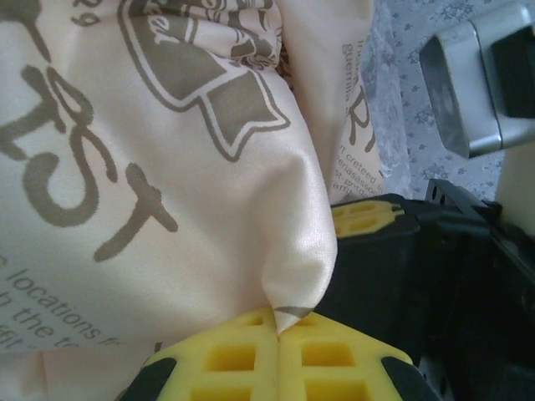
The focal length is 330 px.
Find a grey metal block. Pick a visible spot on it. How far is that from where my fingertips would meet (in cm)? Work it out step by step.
Where the fingertips would meet: at (276, 324), depth ≈ 9.3 cm
Grey metal block: at (472, 83), depth ≈ 9.2 cm
Ahead = object depth − fingertip depth = 9.2 − 9.3 = -0.1 cm
Right of the fingertips ≈ 5.6 cm
Down from the fingertips ≈ -6.8 cm
Total distance = √(ahead² + right² + down²) = √((-0.1)² + 5.6² + (-6.8)²) = 8.8 cm
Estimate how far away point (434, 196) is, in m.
0.149
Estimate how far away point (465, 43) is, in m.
0.090
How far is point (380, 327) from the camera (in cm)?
11.2
